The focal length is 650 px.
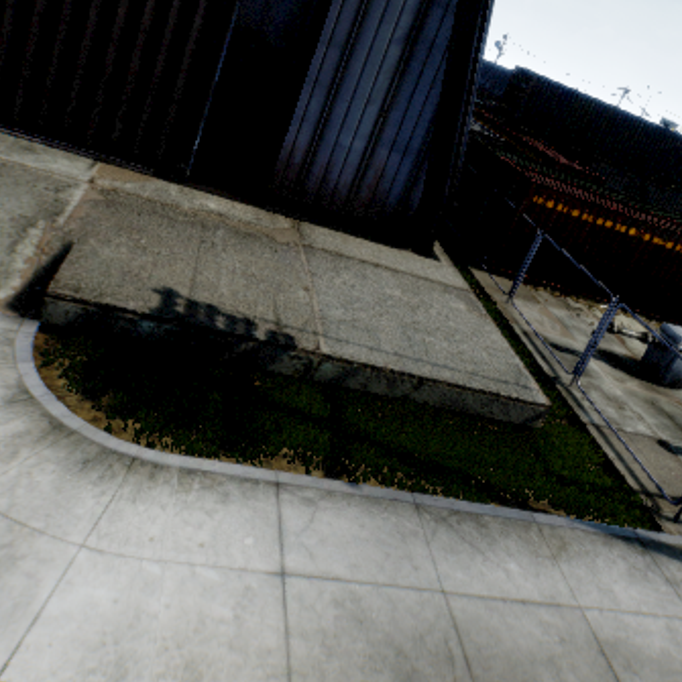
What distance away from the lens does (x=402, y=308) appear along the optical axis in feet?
42.5

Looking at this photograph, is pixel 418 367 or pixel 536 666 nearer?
pixel 536 666

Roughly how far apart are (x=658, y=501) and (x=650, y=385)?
17.3 ft

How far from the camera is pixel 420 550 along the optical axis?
8.15m

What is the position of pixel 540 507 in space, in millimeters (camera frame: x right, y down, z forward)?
(3040, 2436, 10031)

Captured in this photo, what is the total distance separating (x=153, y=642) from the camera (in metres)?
6.16

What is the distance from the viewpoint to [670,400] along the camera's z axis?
15.2 metres

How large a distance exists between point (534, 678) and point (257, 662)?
291cm

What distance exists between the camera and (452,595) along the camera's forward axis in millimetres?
7726

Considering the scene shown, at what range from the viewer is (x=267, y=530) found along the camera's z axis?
7628 millimetres

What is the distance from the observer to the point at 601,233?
61.1ft

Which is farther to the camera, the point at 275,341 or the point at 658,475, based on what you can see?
the point at 658,475

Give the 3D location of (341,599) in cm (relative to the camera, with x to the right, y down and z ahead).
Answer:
(5, 258, 717)

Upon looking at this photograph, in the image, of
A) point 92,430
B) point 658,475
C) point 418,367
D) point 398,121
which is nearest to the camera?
point 92,430

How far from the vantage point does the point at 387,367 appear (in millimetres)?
10651

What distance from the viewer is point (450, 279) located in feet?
50.9

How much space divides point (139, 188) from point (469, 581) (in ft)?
32.6

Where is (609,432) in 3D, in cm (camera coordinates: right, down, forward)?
(524, 171, 1258)

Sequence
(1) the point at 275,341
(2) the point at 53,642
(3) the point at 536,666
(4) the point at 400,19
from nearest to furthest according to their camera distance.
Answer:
1. (2) the point at 53,642
2. (3) the point at 536,666
3. (1) the point at 275,341
4. (4) the point at 400,19

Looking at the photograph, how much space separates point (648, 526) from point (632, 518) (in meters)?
0.39

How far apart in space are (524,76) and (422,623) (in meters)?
30.6

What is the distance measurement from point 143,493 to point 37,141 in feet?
31.1

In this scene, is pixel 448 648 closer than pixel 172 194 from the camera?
Yes
